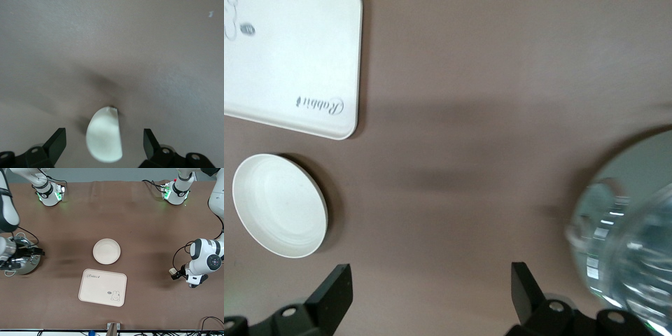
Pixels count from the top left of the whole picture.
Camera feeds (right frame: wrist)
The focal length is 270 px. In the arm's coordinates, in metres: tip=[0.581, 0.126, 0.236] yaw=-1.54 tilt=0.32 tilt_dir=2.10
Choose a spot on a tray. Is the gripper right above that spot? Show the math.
Tray: pixel (290, 63)
Where the gripper would land: (486, 169)
Gap right in the picture: about -0.300 m
Gap up in the picture: about 0.152 m
Picture right, in the arm's axes = (cos(yaw), sin(yaw)) = (cos(-1.54), sin(-1.54)) = (0.031, -1.000)
Picture up, in the arm's axes = (-sin(yaw), cos(yaw)) = (1.000, 0.031)
Move = gap right * picture right + gap up * picture up = -0.300 * (0.031, -1.000) + 0.152 * (1.000, 0.031) = (0.143, 0.305) m
Goal = tip + move = (0.581, 0.126) + (0.143, 0.305) = (0.724, 0.431) m
Length of the move = sqrt(0.143^2 + 0.305^2) = 0.337 m
Lined up (within 0.02 m)? 0.337 >= 0.02, so no
